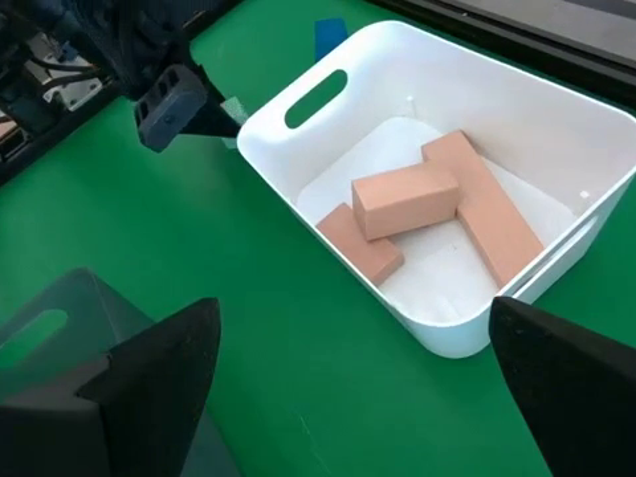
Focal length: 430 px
Query: Guess how far point [288, 427] is from the lens.
A. 0.13 meters
B. 0.25 meters
C. 0.48 meters
Result: B.
Query: Figure out whether point [81, 273] or point [624, 333] is nearer the camera.
A. point [624, 333]
B. point [81, 273]
Result: A.
Query: which is deeper the white bin at pixel [432, 281] or point [506, 411]
A. point [506, 411]
B. the white bin at pixel [432, 281]
Result: B.
Query: farther from camera: point [318, 447] or point [410, 40]?
A. point [318, 447]
B. point [410, 40]
Result: B.
Query: Need depth of point [361, 220] from the camera.
A. 0.27 meters
B. 0.07 meters
C. 0.14 meters
Result: A.
Query: Using depth, how far is point [318, 447] from the white bin at pixel [432, 281]?
A. 0.08 meters
B. 0.12 meters
Result: B.
